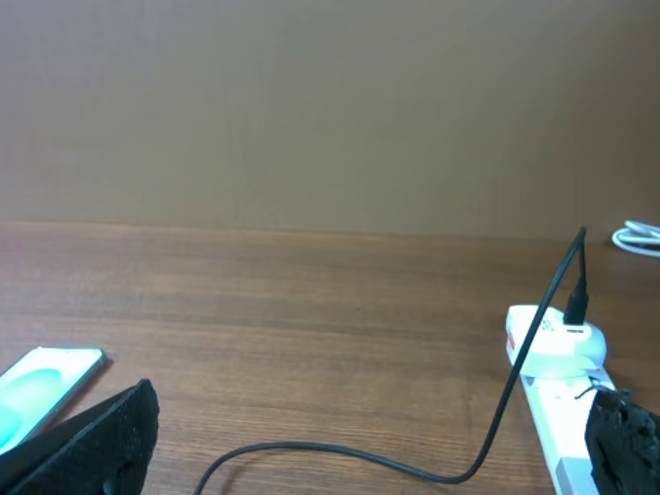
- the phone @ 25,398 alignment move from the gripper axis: 26 cm left and 17 cm down
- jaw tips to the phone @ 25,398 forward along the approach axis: 18 cm
